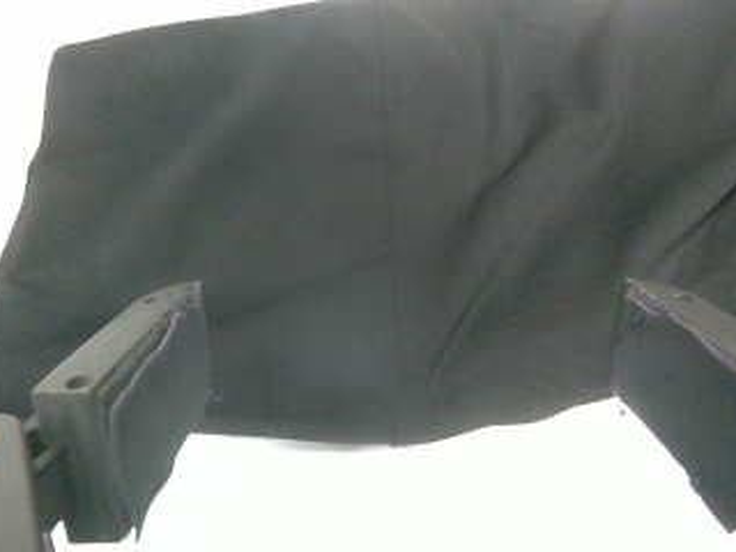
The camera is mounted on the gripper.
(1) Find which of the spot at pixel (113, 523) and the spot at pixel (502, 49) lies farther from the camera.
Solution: the spot at pixel (502, 49)
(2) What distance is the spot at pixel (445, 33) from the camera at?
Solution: 20.0 centimetres
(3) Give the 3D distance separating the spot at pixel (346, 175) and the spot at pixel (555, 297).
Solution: 8.2 centimetres
